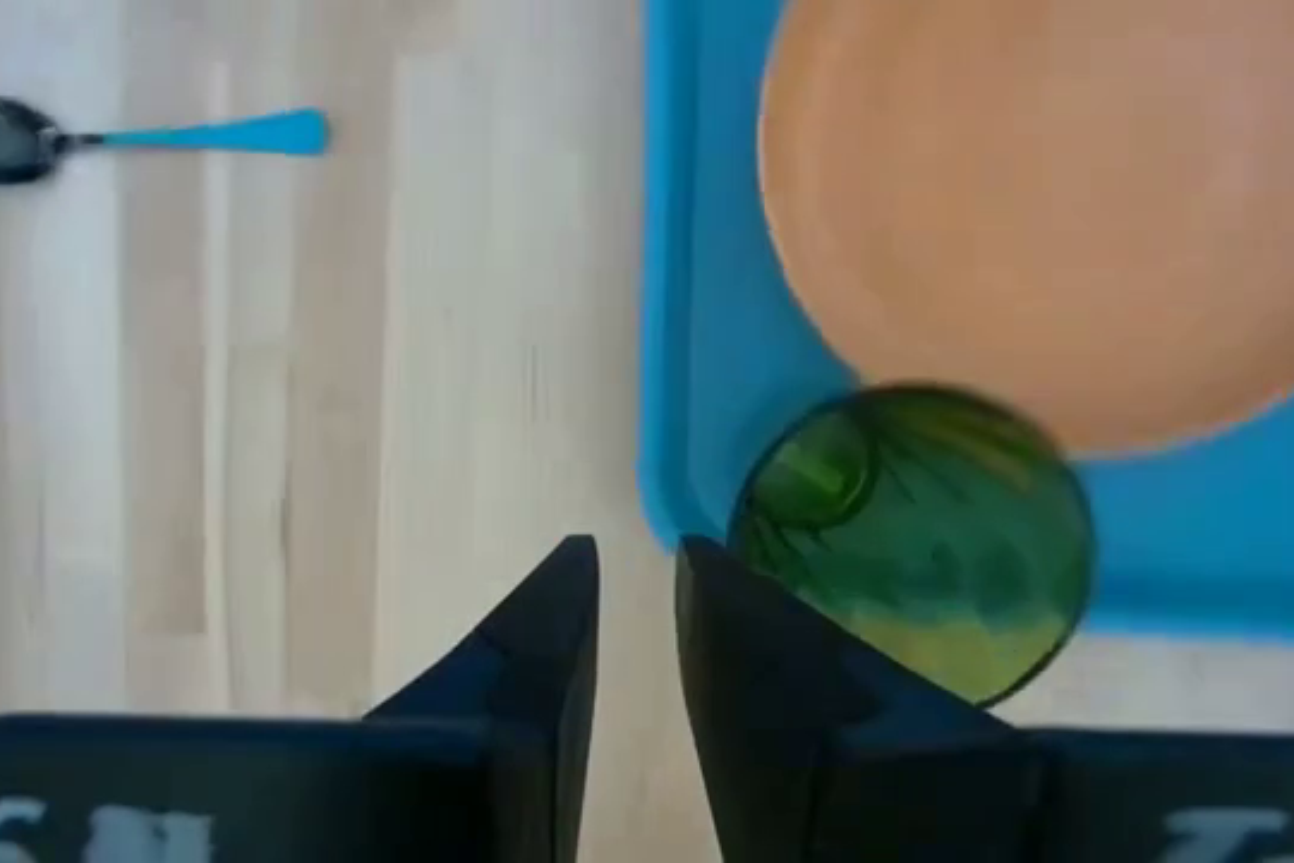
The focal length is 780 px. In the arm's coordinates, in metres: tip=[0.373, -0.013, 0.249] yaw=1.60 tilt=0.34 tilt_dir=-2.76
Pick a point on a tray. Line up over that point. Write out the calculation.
Tray: at (1201, 507)
Where the gripper would land: (650, 466)
Gap right in the image ≈ 0.241 m
Gap up in the image ≈ -0.018 m
Image right, in the arm's axes = (cos(yaw), sin(yaw)) = (cos(1.60), sin(1.60)) = (-0.029, 1.000)
Image up, in the arm's axes = (-sin(yaw), cos(yaw)) = (-1.000, -0.029)
Move = gap right * image right + gap up * image up = 0.241 * (-0.029, 1.000) + (-0.018) * (-1.000, -0.029) = (0.011, 0.242) m
New position = tip + move = (0.373, -0.013) + (0.011, 0.242) = (0.384, 0.229) m
Length of the move = sqrt(0.011^2 + 0.242^2) = 0.242 m
Lined up before the move (within 0.02 m)? 0.242 >= 0.02, so no
